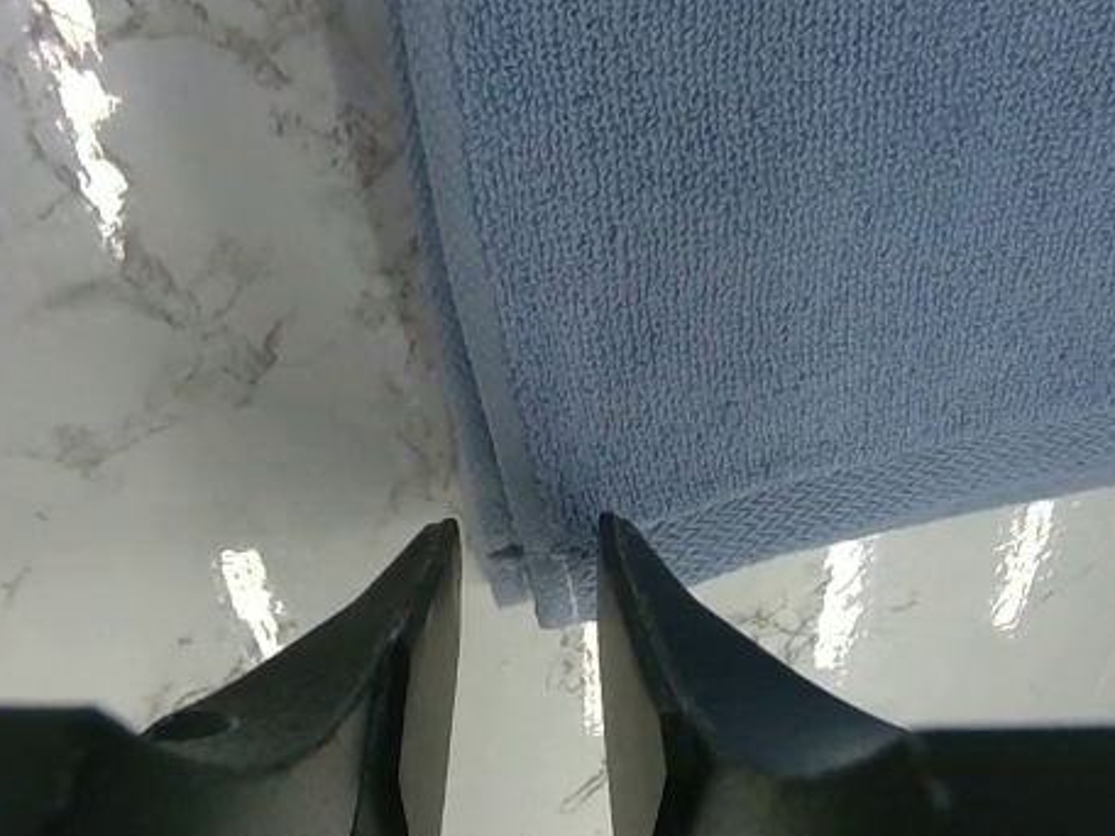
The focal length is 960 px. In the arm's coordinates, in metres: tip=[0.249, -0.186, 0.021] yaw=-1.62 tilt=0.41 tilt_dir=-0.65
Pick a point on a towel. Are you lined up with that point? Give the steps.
Towel: at (859, 167)
Going straight down, the gripper lands at: (520, 535)
Offset right in the image ≈ 0.050 m
Offset up in the image ≈ 0.055 m
Image right, in the arm's axes = (cos(yaw), sin(yaw)) = (cos(-1.62), sin(-1.62)) = (-0.049, -0.999)
Image up, in the arm's axes = (-sin(yaw), cos(yaw)) = (0.999, -0.049)
Move = offset right · image right + offset up · image up = 0.050 · (-0.049, -0.999) + 0.055 · (0.999, -0.049) = (0.052, -0.053) m
Goal = tip + move = (0.249, -0.186) + (0.052, -0.053) = (0.301, -0.239) m
Distance to move = √(0.052² + (-0.053)²) = 0.074 m
Lined up (within 0.02 m)? 0.074 ≥ 0.02, so no
